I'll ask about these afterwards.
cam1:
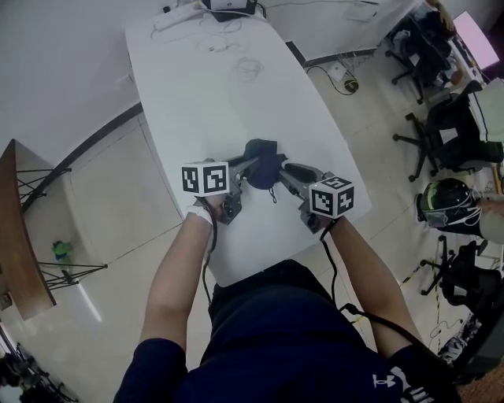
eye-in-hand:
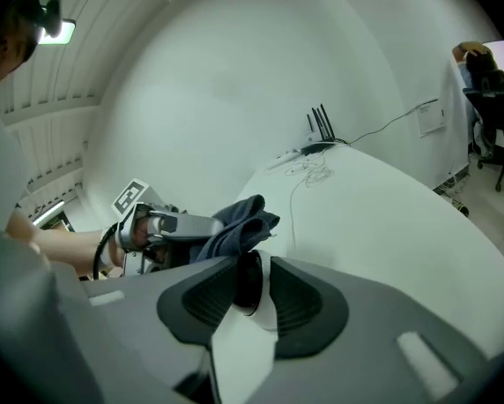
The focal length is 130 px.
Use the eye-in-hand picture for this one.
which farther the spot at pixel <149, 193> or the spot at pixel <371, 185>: The spot at pixel <371, 185>
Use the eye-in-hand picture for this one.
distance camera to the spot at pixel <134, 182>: 0.164m
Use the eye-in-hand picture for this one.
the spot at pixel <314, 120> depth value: 0.767m
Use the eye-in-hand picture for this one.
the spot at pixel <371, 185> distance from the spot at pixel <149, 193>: 0.431m
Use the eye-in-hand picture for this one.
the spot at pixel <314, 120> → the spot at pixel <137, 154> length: 1.869m
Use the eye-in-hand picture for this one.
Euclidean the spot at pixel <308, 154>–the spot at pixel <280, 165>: 0.200m
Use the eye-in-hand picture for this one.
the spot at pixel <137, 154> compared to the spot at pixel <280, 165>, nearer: The spot at pixel <280, 165>
